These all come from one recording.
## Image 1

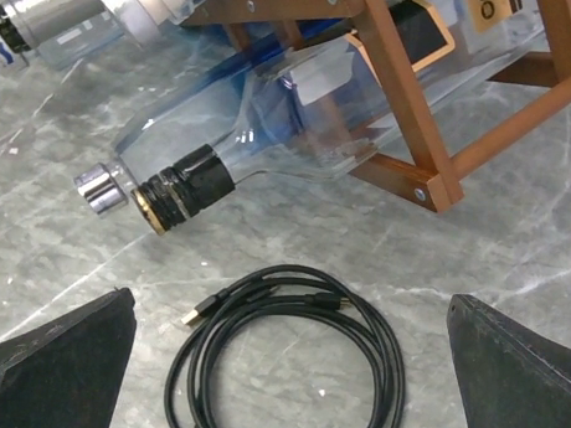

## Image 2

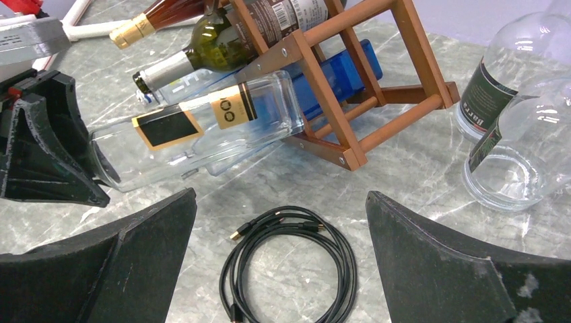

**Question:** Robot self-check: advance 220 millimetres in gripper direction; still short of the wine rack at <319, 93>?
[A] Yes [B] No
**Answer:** B

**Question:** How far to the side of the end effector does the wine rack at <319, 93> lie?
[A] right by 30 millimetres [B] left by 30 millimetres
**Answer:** A

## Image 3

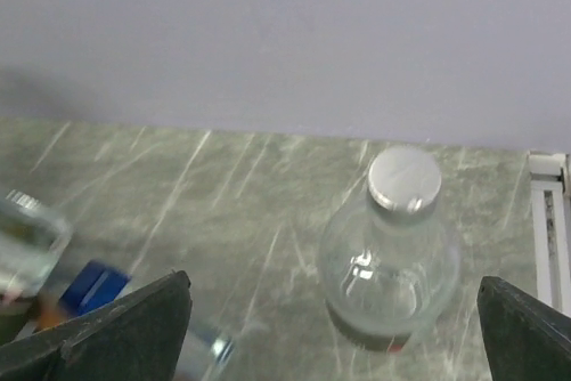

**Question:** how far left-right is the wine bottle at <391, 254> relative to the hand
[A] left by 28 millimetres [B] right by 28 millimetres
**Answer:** B

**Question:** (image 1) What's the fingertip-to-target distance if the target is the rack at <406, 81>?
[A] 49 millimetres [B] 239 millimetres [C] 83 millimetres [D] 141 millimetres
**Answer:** D

